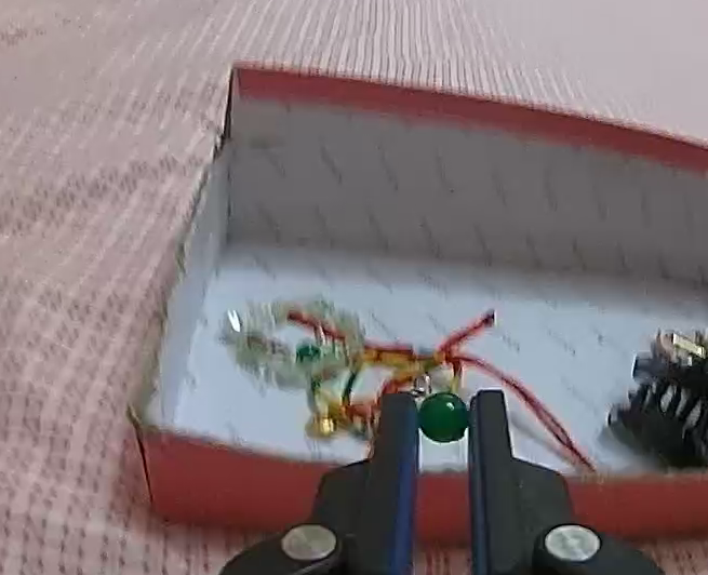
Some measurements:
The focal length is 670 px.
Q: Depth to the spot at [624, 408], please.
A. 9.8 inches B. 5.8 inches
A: A.
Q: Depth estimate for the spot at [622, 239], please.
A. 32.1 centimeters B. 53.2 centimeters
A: A.
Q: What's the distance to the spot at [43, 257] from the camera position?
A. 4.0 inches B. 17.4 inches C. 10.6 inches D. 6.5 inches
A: C.
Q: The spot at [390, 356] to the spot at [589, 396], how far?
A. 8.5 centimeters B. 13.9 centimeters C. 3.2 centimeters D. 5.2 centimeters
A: A.
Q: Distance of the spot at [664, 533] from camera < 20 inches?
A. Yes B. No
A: A.
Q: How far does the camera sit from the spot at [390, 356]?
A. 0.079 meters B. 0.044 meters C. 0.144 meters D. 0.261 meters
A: D.
